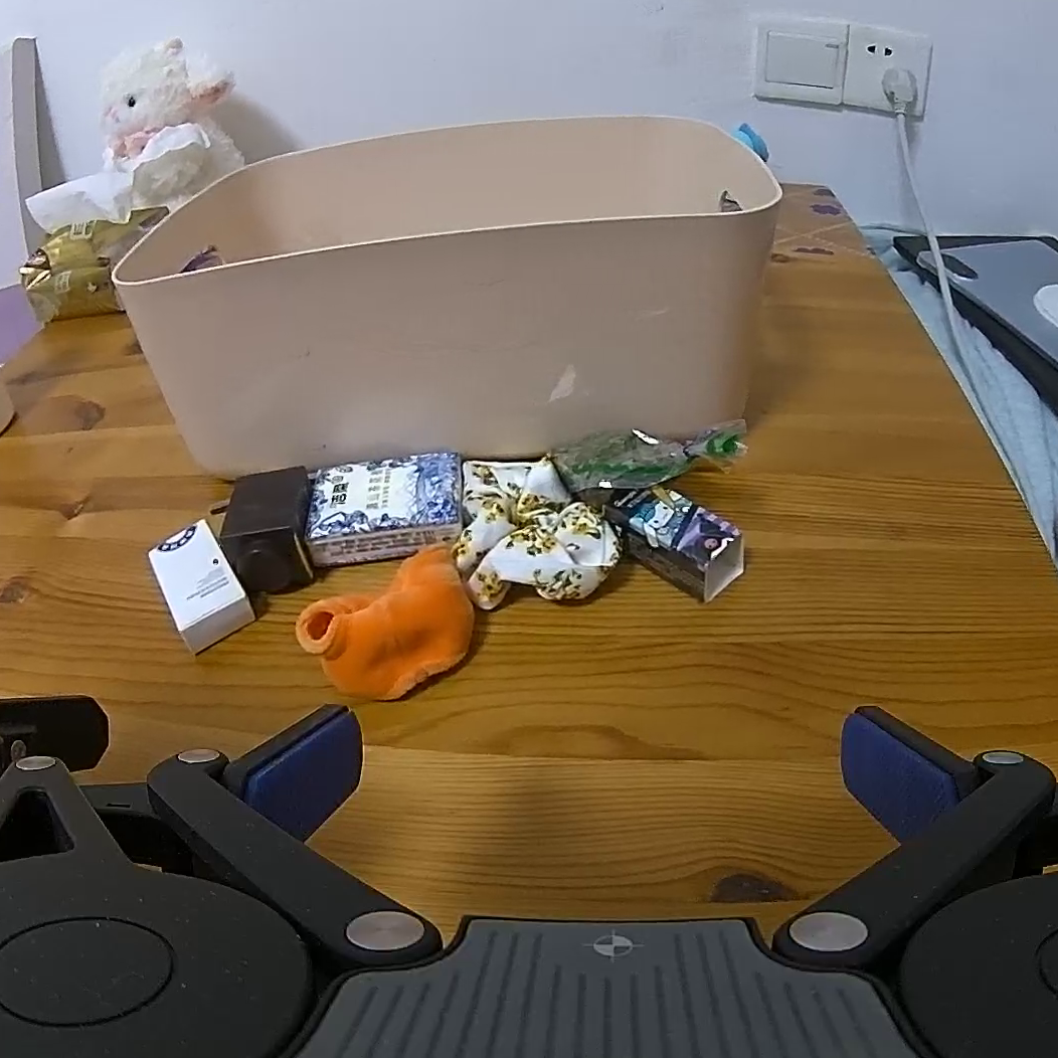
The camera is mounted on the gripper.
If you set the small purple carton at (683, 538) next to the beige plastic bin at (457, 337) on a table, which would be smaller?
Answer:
The small purple carton
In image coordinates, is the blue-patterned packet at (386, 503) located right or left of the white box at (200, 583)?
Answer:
Right
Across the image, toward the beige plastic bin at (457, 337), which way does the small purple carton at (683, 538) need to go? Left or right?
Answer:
Left
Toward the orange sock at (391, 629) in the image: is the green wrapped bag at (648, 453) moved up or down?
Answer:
Down
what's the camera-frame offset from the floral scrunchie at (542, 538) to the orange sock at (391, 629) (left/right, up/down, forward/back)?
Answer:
Left 4.8 cm, down 3.0 cm, back 3.2 cm
